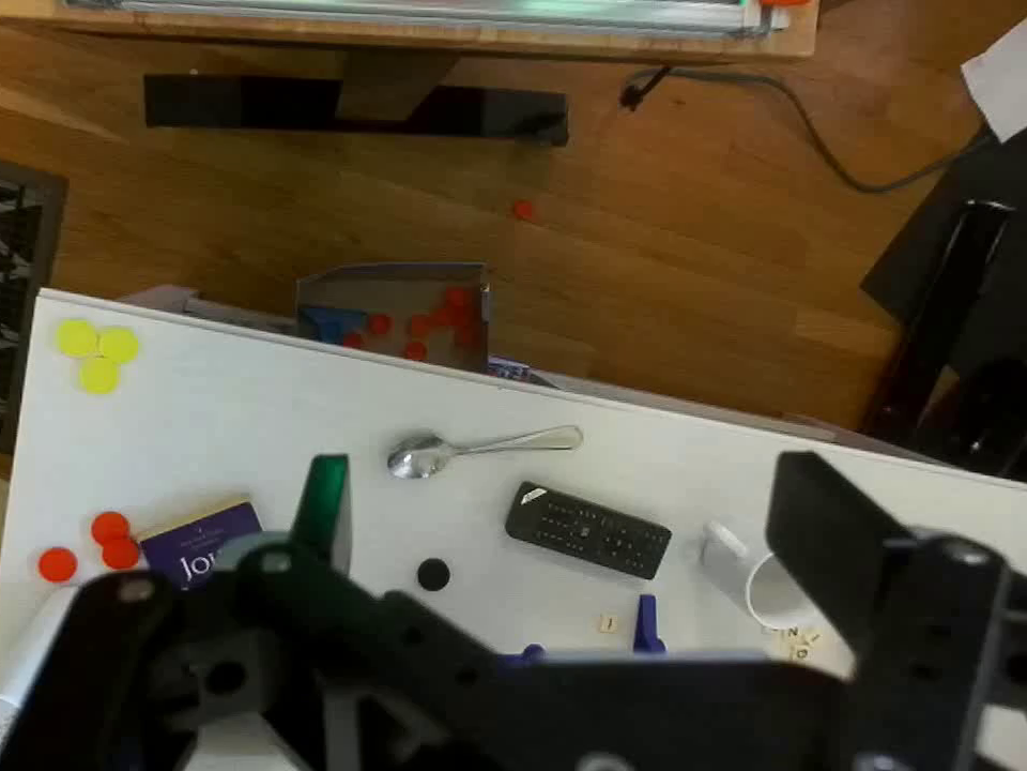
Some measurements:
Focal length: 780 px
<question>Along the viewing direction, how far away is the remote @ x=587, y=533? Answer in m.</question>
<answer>The remote @ x=587, y=533 lies at roughly 0.754 m from the camera.</answer>
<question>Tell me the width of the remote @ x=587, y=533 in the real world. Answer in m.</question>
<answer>The remote @ x=587, y=533 is roughly 0.054 m across.</answer>
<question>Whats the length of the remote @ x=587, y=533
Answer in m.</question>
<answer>The actual length of the remote @ x=587, y=533 is close to 0.156 m.</answer>
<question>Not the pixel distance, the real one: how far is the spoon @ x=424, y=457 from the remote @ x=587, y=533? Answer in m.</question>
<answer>The estimated distance from the remote @ x=587, y=533 to the spoon @ x=424, y=457 is 0.179 m.</answer>
